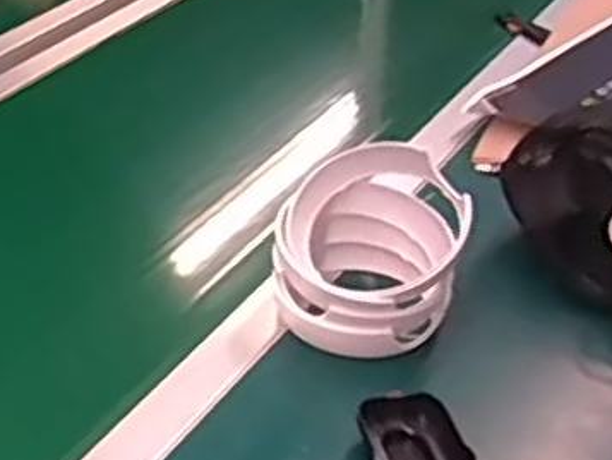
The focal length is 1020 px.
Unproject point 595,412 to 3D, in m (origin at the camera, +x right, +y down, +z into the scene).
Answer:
(0.173, 0.114, 0.698)

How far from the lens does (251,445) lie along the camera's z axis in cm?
62.8

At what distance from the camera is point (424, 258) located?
0.78 metres

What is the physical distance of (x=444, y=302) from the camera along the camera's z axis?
0.75 meters

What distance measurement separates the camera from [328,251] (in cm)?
79.6

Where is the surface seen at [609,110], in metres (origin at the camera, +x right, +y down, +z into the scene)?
(0.230, -0.094, 0.896)

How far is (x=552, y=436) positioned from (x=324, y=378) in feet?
0.46

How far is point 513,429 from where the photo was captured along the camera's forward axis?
2.210 feet

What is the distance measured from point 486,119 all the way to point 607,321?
28.2 cm

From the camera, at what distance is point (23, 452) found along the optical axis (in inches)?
38.35

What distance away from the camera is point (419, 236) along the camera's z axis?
772mm

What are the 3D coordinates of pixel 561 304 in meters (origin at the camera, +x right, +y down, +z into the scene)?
(0.172, 0.053, 0.785)

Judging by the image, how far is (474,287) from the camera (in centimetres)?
78.1

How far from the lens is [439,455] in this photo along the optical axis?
2.060ft
